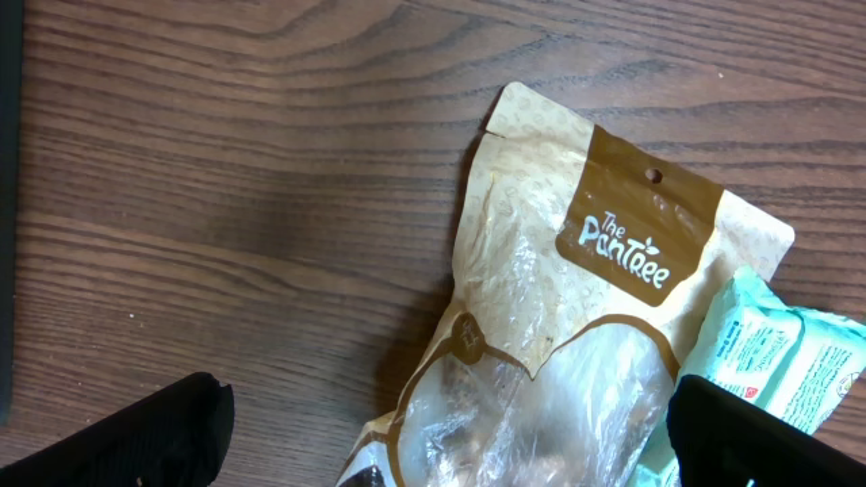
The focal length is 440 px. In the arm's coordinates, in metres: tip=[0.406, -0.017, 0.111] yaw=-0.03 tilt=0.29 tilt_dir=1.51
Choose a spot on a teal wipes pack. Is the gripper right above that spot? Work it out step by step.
Teal wipes pack: pixel (777, 352)
Spot straight below the gripper: (429, 274)
Error right in the image ≈ 0.144 m
Error up in the image ≈ -0.022 m
Image right, in the arm's axes = (cos(yaw), sin(yaw)) = (cos(-0.03), sin(-0.03)) = (1.000, -0.030)
Image up, in the arm's axes = (-sin(yaw), cos(yaw)) = (0.030, 1.000)
Move = error right * image right + error up * image up = 0.144 * (1.000, -0.030) + (-0.022) * (0.030, 1.000) = (0.143, -0.026) m
Target = tip + move = (0.406, -0.017) + (0.143, -0.026) = (0.549, -0.043) m
Length of the move = sqrt(0.143^2 + (-0.026)^2) = 0.145 m
Lined up (within 0.02 m)? 0.145 >= 0.02, so no
